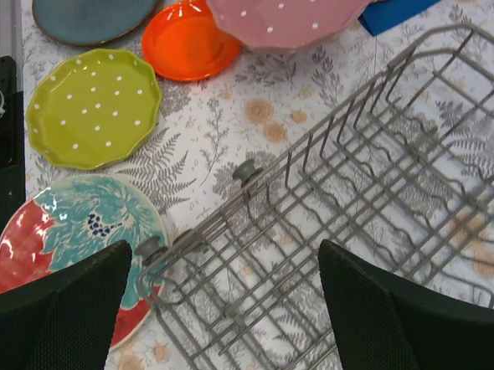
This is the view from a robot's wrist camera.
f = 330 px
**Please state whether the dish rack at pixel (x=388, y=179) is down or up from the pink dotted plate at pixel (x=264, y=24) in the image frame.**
down

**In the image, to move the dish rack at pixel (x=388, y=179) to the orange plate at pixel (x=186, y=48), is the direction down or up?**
up

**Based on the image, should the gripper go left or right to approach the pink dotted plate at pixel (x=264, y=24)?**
right

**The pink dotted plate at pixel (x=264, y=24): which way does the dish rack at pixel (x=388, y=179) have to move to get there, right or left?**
left

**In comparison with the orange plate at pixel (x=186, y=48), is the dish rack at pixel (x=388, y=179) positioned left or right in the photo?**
right

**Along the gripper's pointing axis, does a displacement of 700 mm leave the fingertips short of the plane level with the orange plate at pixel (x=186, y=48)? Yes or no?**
no

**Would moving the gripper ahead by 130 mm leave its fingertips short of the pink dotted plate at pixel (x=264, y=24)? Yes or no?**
yes

